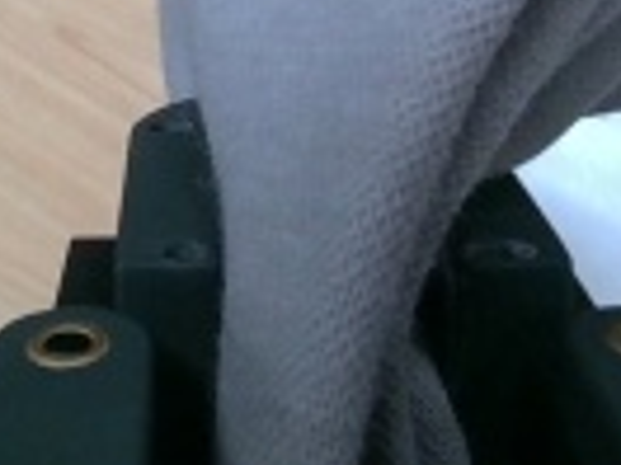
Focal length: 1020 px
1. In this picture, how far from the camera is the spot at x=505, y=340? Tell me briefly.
Approximately 0.083 m.
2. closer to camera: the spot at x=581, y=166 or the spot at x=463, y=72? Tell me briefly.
It looks like the spot at x=463, y=72 is nearer.
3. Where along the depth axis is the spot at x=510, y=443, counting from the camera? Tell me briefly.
0.086 m, roughly.
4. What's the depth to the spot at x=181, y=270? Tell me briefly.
0.080 m or so.
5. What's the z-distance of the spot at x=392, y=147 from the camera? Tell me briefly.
About 0.072 m.
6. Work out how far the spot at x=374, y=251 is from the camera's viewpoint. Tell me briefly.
0.073 m, roughly.
